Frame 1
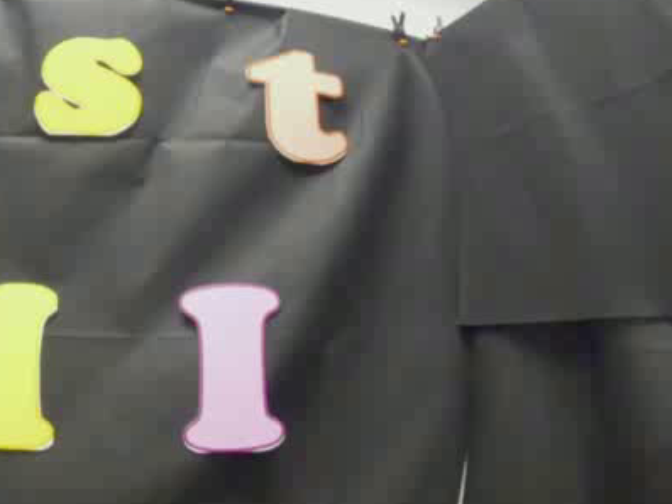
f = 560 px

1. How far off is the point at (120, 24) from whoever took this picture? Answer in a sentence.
The depth of the point at (120, 24) is 96.3 centimetres.
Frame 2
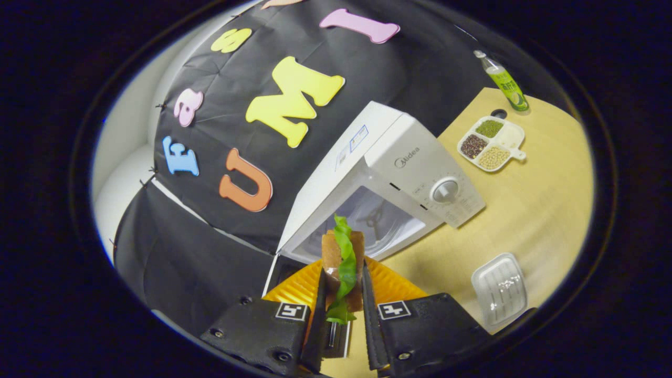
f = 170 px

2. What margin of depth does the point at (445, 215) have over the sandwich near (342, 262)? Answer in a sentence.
The extra depth of the point at (445, 215) over the sandwich near (342, 262) is 12.5 centimetres.
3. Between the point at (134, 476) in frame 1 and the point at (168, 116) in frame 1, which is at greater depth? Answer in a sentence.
Of the pair the point at (134, 476) in frame 1 and the point at (168, 116) in frame 1, the one farther out is the point at (168, 116) in frame 1.
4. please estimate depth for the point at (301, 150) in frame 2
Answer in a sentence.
The point at (301, 150) in frame 2 appears at a camera distance of 62.9 centimetres.
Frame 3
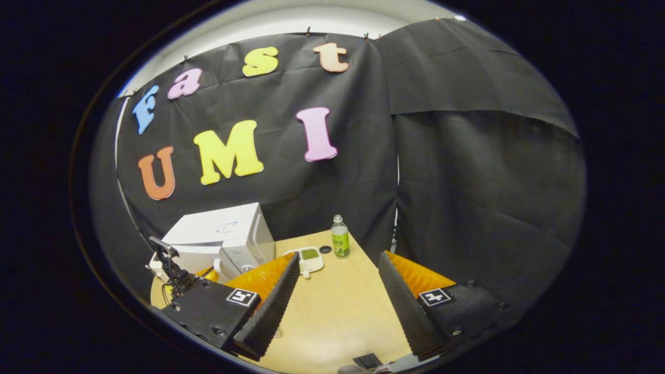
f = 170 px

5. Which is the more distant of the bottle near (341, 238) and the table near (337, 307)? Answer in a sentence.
Measured from the camera, the farther of the bottle near (341, 238) and the table near (337, 307) is the bottle.
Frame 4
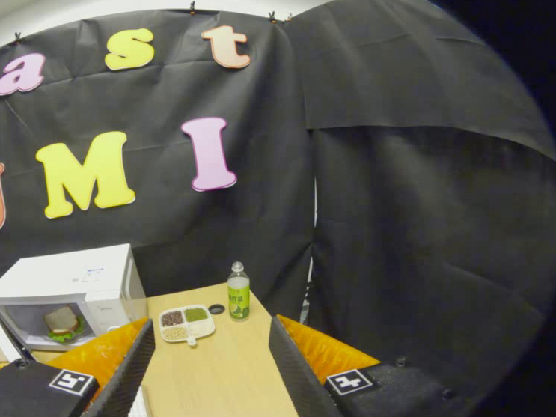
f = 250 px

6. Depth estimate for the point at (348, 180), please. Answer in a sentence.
The point at (348, 180) is at a depth of 89.1 centimetres.
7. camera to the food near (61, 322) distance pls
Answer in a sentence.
Along the camera's viewing axis, the food near (61, 322) is 38.7 centimetres out.
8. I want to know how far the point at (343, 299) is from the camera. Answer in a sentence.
The point at (343, 299) lies at roughly 97.3 centimetres from the camera.
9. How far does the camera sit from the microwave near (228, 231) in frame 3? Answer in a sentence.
In camera coordinates, the microwave near (228, 231) in frame 3 has a depth of 43.6 centimetres.
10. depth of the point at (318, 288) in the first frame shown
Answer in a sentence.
The camera depth at the point at (318, 288) in the first frame shown is 93.7 centimetres.
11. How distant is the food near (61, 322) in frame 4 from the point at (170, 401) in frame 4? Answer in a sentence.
As the crow flies, the point at (170, 401) in frame 4 to the food near (61, 322) in frame 4 is 41.4 centimetres.
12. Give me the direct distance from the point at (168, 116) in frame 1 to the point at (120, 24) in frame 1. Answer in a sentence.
The estimated distance from the point at (120, 24) in frame 1 to the point at (168, 116) in frame 1 is 26.8 centimetres.
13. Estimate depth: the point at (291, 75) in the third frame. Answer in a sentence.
The estimated depth of the point at (291, 75) in the third frame from the camera is 65.2 centimetres.
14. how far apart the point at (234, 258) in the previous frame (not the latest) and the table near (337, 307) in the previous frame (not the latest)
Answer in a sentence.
From the point at (234, 258) in the previous frame (not the latest) to the table near (337, 307) in the previous frame (not the latest) it is 34.8 centimetres.
